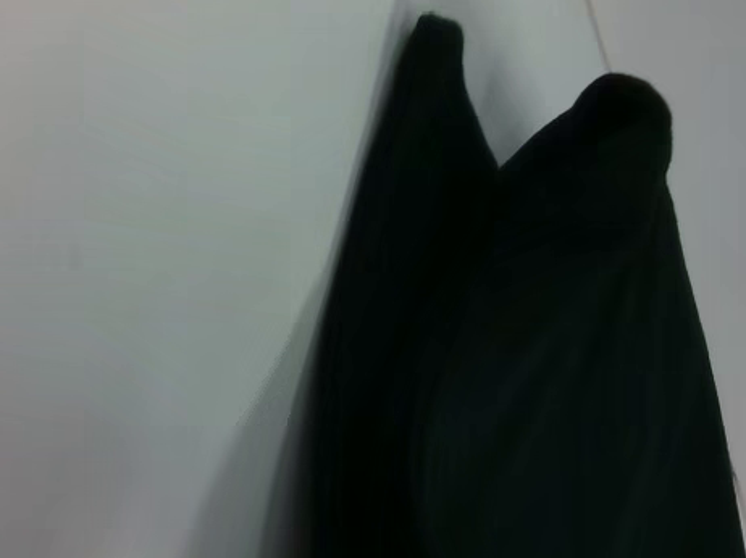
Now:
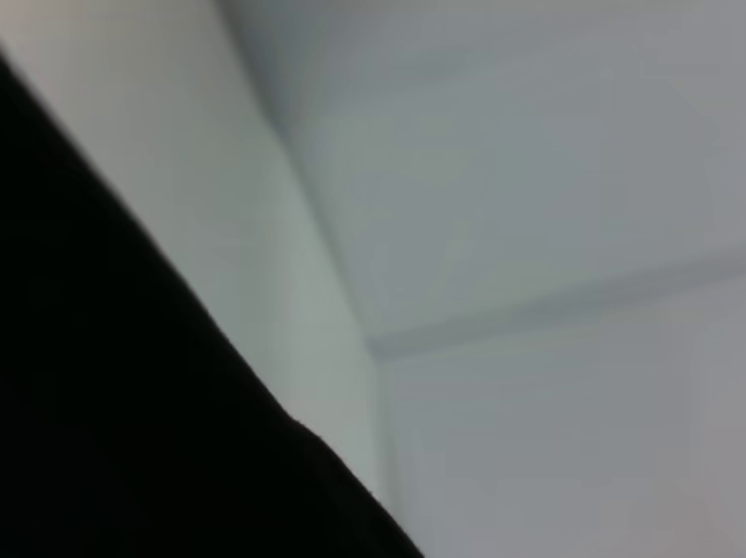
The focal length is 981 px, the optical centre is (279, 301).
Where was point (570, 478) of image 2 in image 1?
out of view
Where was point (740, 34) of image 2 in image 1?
out of view
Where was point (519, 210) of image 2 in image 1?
out of view
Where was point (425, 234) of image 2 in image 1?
out of view
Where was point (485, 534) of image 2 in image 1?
out of view
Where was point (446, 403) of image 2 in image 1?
out of view
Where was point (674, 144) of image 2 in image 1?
out of view
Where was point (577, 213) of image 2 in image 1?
out of view
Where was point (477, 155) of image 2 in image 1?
out of view
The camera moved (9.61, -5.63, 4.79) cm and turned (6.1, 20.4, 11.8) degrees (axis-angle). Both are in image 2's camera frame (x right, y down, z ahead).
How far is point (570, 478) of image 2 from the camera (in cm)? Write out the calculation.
In image 1: out of view, so can't triangulate
Depth by eye ≈ 99.0 cm
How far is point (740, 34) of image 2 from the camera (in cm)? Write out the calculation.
In image 1: out of view, so can't triangulate
Depth by eye ≈ 89.1 cm
